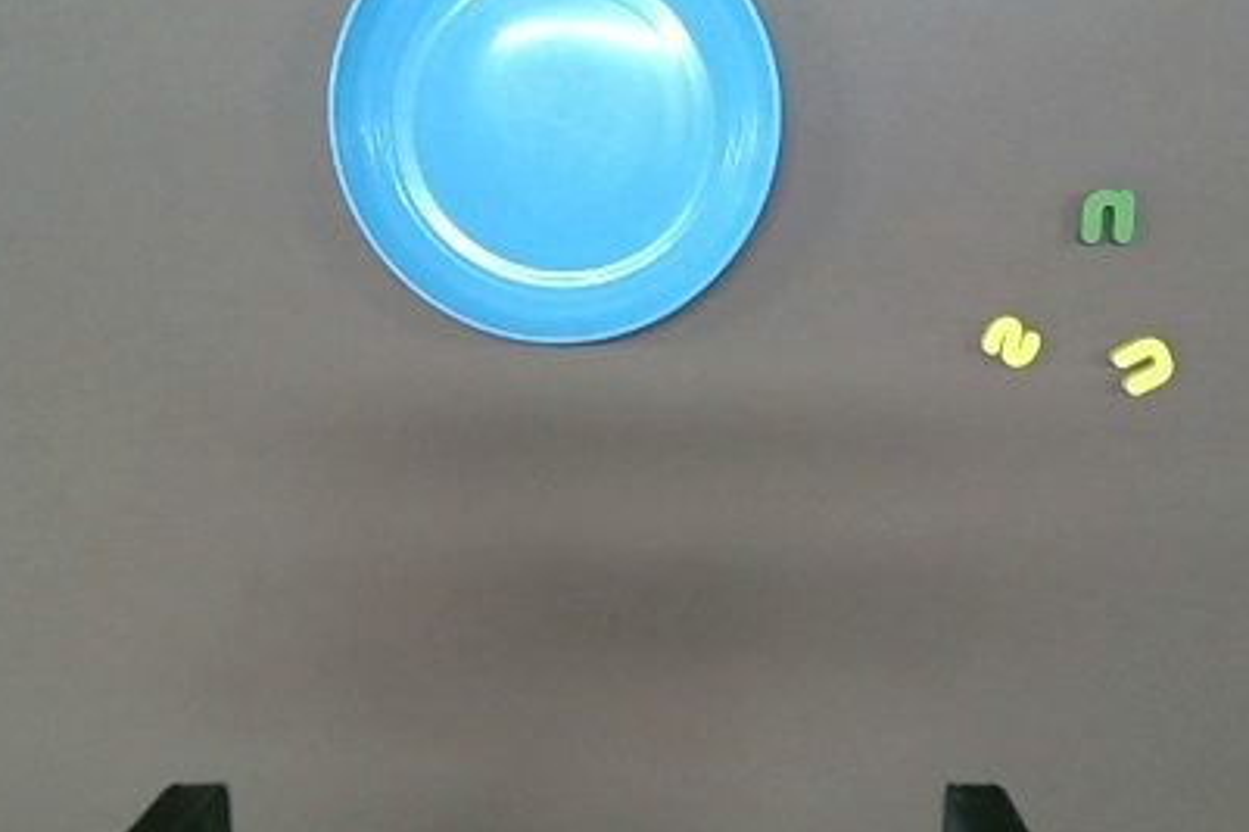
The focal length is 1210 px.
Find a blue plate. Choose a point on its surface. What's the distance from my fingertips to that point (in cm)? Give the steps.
Where the fingertips would meet: at (591, 810), depth: about 16.4 cm
Blue plate: at (555, 91), depth: about 53.9 cm
Ahead = object depth - fingertip depth = 53.9 - 16.4 = 37.5 cm
Right of the fingertips: about -3.9 cm
Down from the fingertips: about -17.9 cm
Straight-line distance = sqrt(ahead^2 + right^2 + down^2) = sqrt(37.5^2 + (-3.9)^2 + (-17.9)^2) = 41.7 cm
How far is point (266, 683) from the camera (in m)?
0.598
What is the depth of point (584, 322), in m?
0.542
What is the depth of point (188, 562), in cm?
58.7
